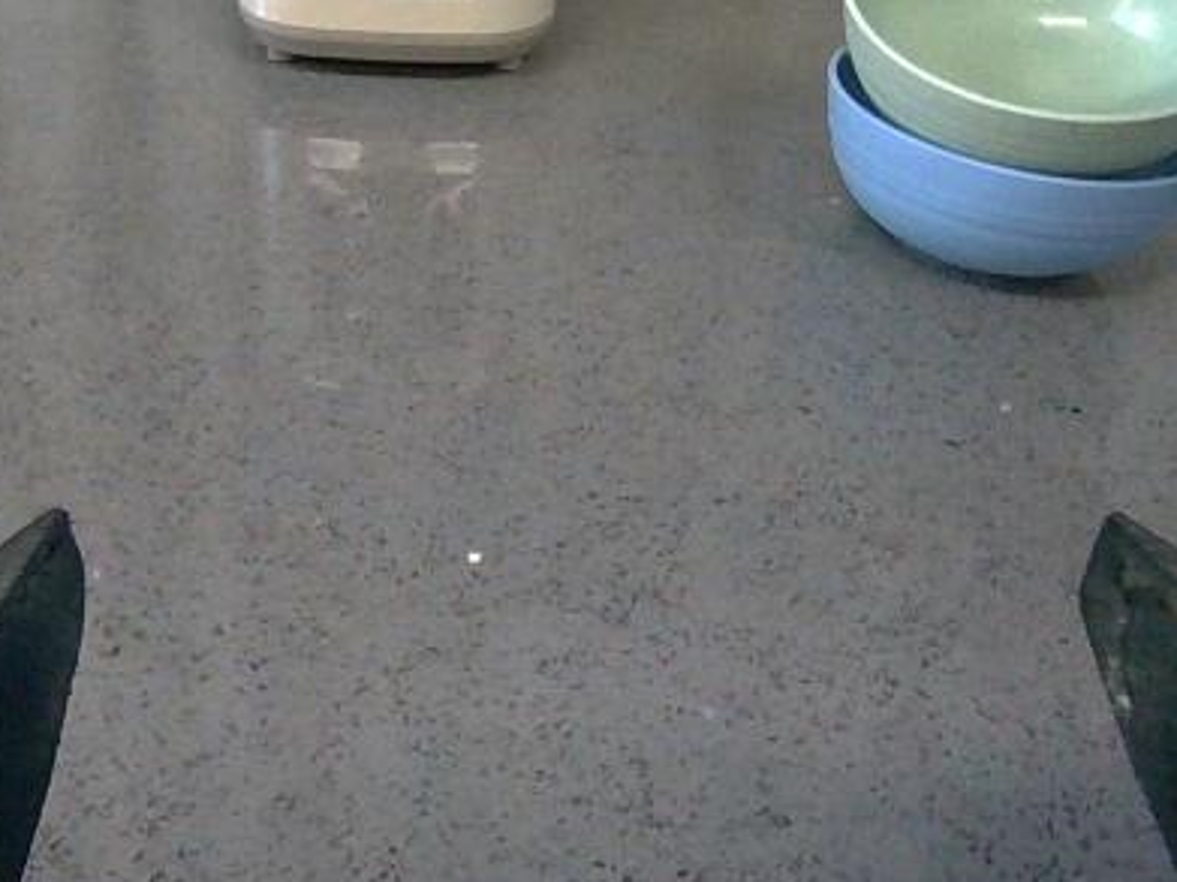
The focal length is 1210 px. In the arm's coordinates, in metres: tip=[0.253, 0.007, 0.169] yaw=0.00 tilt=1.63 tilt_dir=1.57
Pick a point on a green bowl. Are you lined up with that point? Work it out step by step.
Green bowl: at (1018, 16)
Going straight down, the gripper lands: below the picture
Offset right in the picture ≈ 0.205 m
Offset up in the picture ≈ 0.366 m
Picture right, in the arm's axes = (cos(yaw), sin(yaw)) = (cos(0.00), sin(0.00)) = (1.000, 0.000)
Picture up, in the arm's axes = (-sin(yaw), cos(yaw)) = (0.000, 1.000)
Move = offset right × picture right + offset up × picture up = 0.205 × (1.000, 0.000) + 0.366 × (0.000, 1.000) = (0.205, 0.366) m
Target = tip + move = (0.253, 0.007) + (0.205, 0.366) = (0.458, 0.373) m
Length of the move = √(0.205² + 0.366²) = 0.420 m
Lined up (within 0.02 m)? 0.420 ≥ 0.02, so no
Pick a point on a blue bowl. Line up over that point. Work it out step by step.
Blue bowl: at (1003, 203)
Going straight down, the gripper lands: below the picture
Offset right in the picture ≈ 0.166 m
Offset up in the picture ≈ 0.267 m
Picture right, in the arm's axes = (cos(yaw), sin(yaw)) = (cos(0.00), sin(0.00)) = (1.000, 0.000)
Picture up, in the arm's axes = (-sin(yaw), cos(yaw)) = (0.000, 1.000)
Move = offset right × picture right + offset up × picture up = 0.166 × (1.000, 0.000) + 0.267 × (0.000, 1.000) = (0.166, 0.267) m
Target = tip + move = (0.253, 0.007) + (0.166, 0.267) = (0.419, 0.274) m
Length of the move = √(0.166² + 0.267²) = 0.314 m
Lined up already (within 0.02 m)? 0.314 ≥ 0.02, so no
